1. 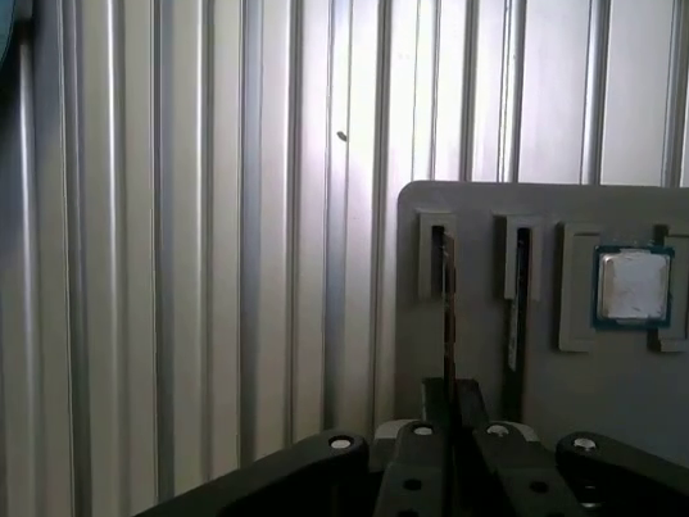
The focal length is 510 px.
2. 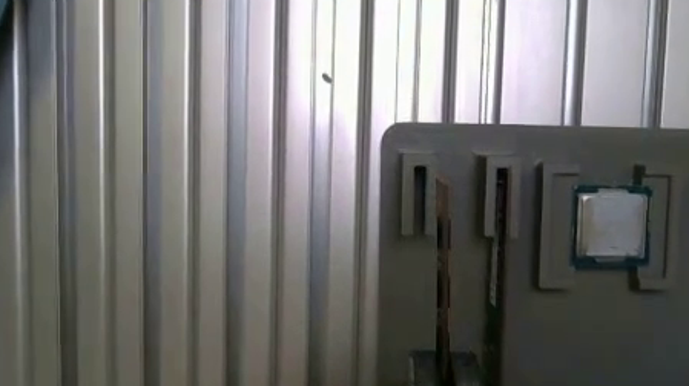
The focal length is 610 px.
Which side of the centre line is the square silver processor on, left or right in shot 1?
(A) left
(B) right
(B)
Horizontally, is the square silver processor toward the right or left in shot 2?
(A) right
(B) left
(A)
